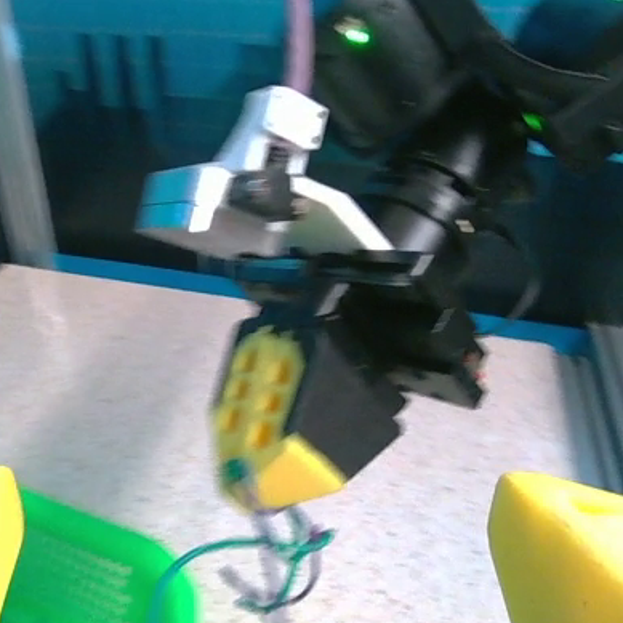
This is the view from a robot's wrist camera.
Q1. Move the end effector until it points at the green basket at pixel <87, 575> — how far in each direction, sideways and vertical (centimeters)?
A1. 10.6 cm left and 28.0 cm down, then it's aligned.

Q2. From the tips of the fingers, how far forward along the approach axis is the green basket at pixel <87, 575> (centimeters)?
A2. Something like 19.7 cm.

